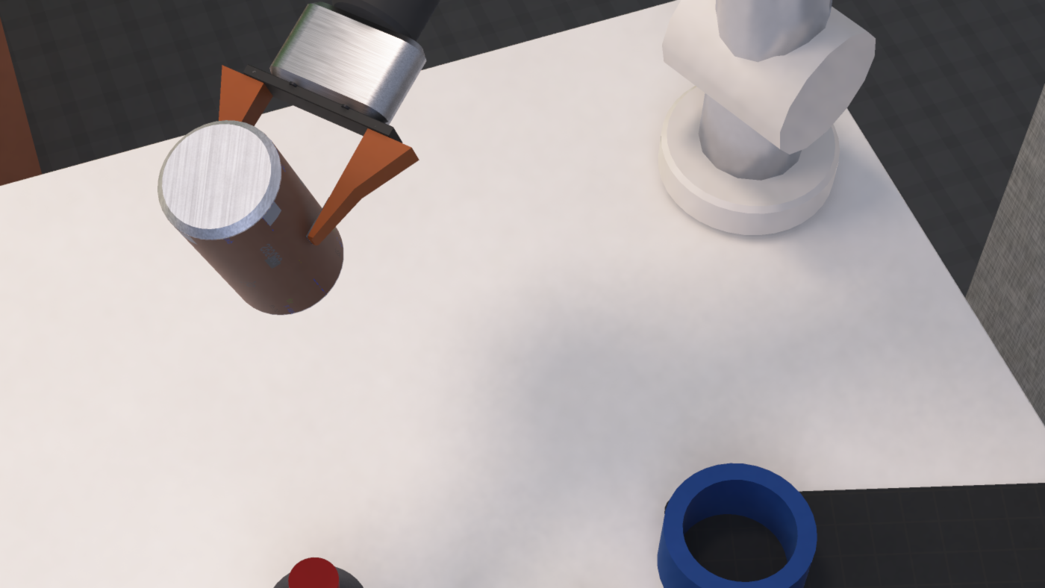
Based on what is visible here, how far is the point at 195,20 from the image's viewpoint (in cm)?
274.4

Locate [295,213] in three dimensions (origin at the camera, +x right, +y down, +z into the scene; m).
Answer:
(-0.118, -0.042, 1.045)

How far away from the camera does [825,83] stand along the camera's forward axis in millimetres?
1417

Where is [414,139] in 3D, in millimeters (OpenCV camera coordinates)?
(-84, -120, 1573)

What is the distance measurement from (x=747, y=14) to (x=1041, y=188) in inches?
31.92

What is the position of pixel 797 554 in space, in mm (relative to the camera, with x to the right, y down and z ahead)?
(180, 171, 1321)

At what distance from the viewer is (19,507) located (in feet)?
4.52

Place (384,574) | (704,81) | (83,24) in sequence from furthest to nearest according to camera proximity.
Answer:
(83,24) → (704,81) → (384,574)

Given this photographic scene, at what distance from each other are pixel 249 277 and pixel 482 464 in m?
0.39

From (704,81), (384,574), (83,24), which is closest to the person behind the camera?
(384,574)

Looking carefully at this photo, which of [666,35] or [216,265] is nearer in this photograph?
[216,265]

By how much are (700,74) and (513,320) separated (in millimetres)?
225

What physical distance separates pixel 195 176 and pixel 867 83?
181.8cm

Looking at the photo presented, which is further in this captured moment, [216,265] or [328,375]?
[328,375]

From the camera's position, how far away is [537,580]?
1359 millimetres

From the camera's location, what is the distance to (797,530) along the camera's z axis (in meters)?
1.33

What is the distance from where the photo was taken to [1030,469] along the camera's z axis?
55.93 inches

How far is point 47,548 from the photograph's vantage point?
4.468 ft

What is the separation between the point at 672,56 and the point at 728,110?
2.21 inches

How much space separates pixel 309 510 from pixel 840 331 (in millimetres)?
410

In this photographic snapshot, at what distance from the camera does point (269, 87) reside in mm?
1102

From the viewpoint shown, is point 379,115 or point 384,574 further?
point 384,574

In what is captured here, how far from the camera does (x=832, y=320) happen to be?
4.882 feet
